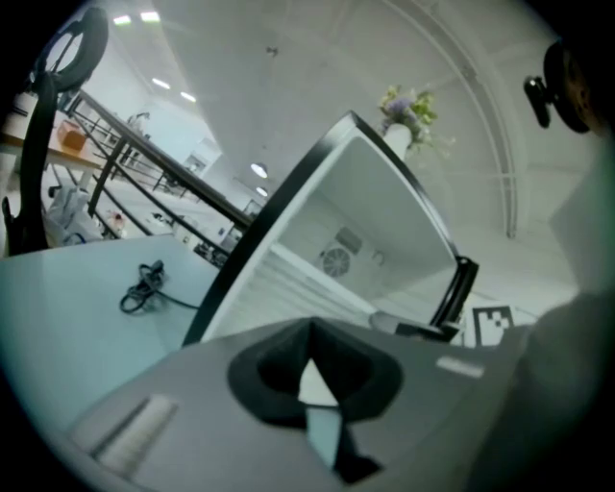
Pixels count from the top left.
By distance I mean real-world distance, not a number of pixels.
(1) I'd like to know the distance between point (274, 316) and point (354, 209).
Solution: 13.5 inches
(2) How far does the camera sit from point (418, 266)?
Solution: 13.2 inches
(3) Taking depth into account, what's the distance between point (405, 231) and point (418, 266)?
Solution: 5.4 inches
(4) Which one's nearer, point (412, 304) or point (274, 316)?
Solution: point (412, 304)
(5) Guess how far point (220, 314) is from the lens.
Solution: 5.5 inches
(6) Compute the norm of the vector from point (317, 123) to point (412, 304).
Solution: 121.4 inches
(7) How far does point (354, 209) lie from the point of view of this shot?
Solution: 13.2 inches
(8) Identify whichever of point (317, 123) and point (405, 231) lies farther from the camera.
Solution: point (317, 123)
